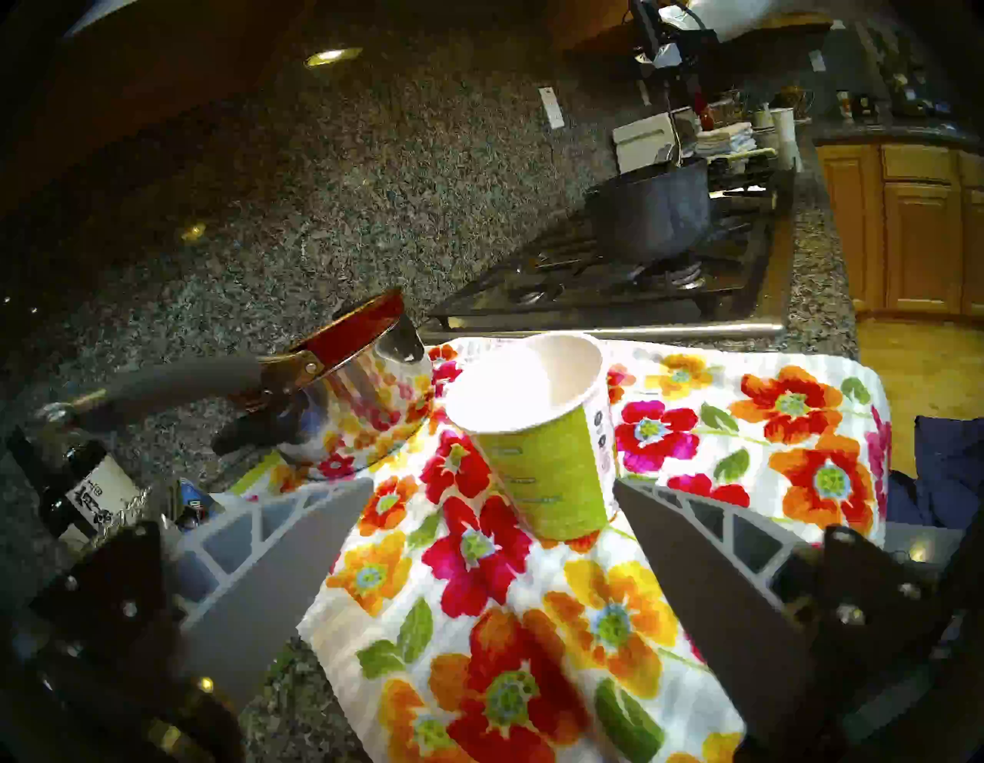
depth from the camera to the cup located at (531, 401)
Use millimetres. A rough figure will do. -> 227
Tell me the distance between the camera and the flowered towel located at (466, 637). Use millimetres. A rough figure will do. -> 179
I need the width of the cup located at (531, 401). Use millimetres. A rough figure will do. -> 66
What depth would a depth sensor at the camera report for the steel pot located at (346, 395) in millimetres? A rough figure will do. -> 312
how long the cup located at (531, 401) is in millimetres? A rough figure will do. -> 114
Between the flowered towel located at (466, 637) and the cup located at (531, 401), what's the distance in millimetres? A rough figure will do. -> 133
